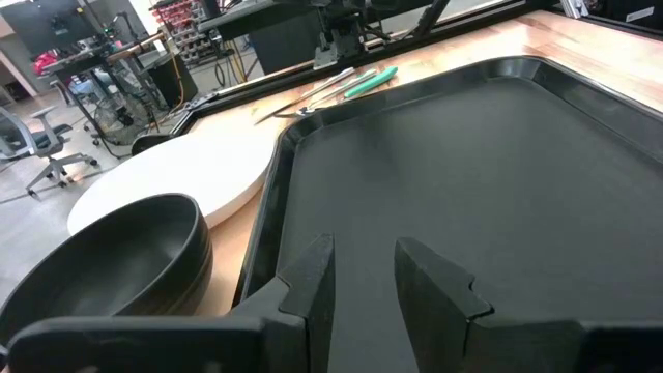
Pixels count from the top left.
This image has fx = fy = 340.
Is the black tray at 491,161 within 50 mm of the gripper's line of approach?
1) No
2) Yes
1)
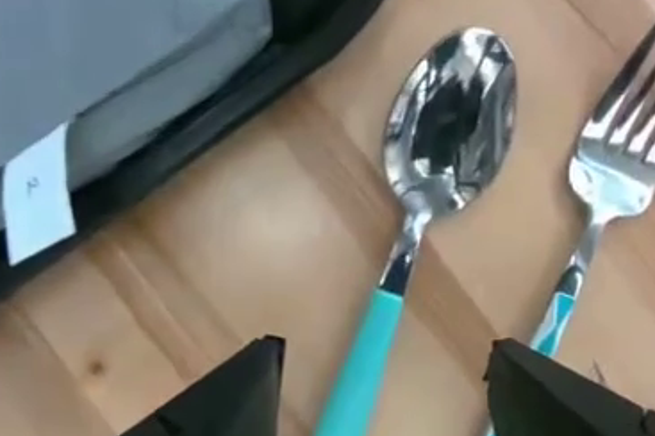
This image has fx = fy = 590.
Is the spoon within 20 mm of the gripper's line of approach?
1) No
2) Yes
1)
